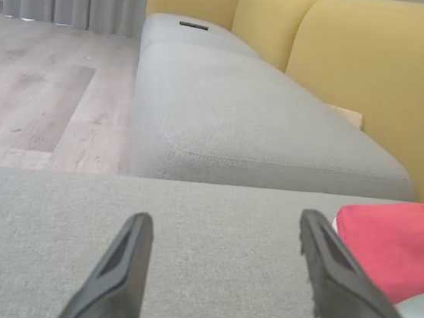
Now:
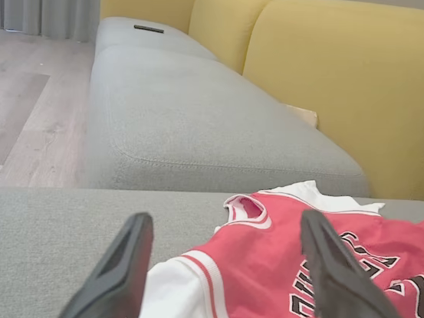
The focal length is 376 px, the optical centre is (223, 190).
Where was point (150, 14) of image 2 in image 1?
[195, 11]
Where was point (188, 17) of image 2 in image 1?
[232, 14]
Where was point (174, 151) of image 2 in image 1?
[221, 146]
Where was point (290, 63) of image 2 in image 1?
[336, 63]
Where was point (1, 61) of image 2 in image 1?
[51, 54]
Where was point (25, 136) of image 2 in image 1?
[72, 126]
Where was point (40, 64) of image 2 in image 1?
[87, 58]
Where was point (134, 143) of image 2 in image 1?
[182, 136]
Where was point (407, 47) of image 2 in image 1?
out of view
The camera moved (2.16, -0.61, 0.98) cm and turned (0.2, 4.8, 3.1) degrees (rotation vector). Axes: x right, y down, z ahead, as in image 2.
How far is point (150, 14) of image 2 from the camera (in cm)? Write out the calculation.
In image 1: (195, 11)
Lens distortion: small
With the camera's turn undone = (195, 11) rotated by (-0.2, -4.8, -3.1) degrees = (153, 13)
Shift in x = 153 - 150 = 3 px, too small to triangulate
Depth ≈ 263.6 cm
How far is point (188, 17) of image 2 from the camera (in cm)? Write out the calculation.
In image 1: (232, 14)
Lens distortion: small
With the camera's turn undone = (232, 14) rotated by (-0.2, -4.8, -3.1) degrees = (191, 16)
Shift in x = 191 - 188 = 3 px, too small to triangulate
Depth ≈ 266.2 cm
